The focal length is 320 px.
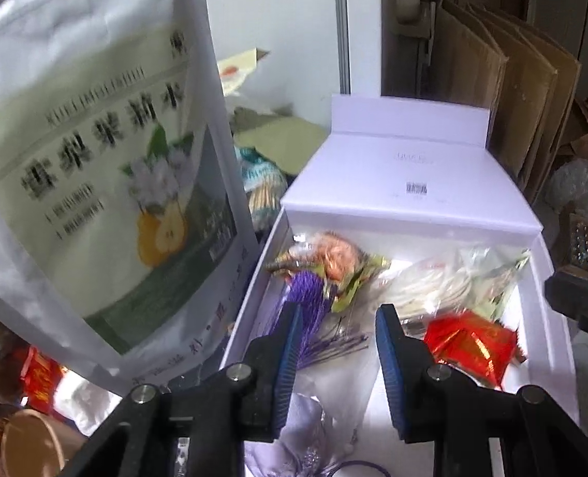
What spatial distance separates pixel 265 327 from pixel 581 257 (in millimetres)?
1100

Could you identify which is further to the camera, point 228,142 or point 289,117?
point 289,117

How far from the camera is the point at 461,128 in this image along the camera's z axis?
36.7cm

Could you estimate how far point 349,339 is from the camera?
199 mm

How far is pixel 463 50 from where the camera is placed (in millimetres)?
439

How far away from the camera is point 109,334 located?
0.164 meters

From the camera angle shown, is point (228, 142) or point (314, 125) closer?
point (228, 142)

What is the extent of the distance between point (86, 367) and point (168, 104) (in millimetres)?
168

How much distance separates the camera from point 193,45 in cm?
14.7

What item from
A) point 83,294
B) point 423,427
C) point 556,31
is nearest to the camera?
point 423,427

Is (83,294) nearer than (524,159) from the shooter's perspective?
Yes

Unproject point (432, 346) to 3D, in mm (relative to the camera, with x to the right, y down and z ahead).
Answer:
(88, 71, 184)

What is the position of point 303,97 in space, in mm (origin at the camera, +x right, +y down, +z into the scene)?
(10, -201, 425)

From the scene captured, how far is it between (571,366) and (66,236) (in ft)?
0.963

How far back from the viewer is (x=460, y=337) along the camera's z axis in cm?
17.5

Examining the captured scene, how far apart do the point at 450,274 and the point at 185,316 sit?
186 mm

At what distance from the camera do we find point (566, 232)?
858mm

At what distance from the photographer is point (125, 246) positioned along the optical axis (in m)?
0.154

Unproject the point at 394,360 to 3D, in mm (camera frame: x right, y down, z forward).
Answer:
(28, 36, 83)

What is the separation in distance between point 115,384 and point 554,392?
30.4 cm

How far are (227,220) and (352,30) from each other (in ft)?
0.947

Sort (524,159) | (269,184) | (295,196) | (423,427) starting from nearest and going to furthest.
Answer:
(423,427) → (295,196) → (269,184) → (524,159)

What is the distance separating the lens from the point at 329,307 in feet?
0.624
